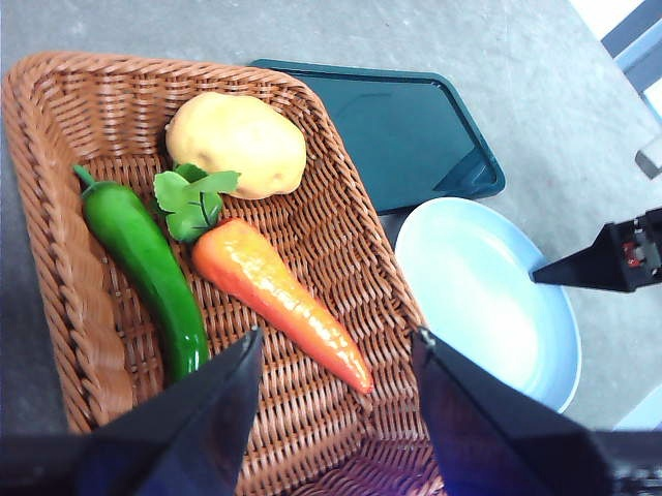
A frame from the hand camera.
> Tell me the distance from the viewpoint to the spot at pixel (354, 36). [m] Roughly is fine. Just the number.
0.52
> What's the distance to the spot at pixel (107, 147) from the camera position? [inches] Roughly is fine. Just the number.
12
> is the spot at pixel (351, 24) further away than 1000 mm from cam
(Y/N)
N
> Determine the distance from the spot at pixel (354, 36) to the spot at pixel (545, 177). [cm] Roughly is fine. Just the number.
29
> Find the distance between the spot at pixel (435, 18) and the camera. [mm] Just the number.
641
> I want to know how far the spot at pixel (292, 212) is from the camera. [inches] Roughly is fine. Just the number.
14
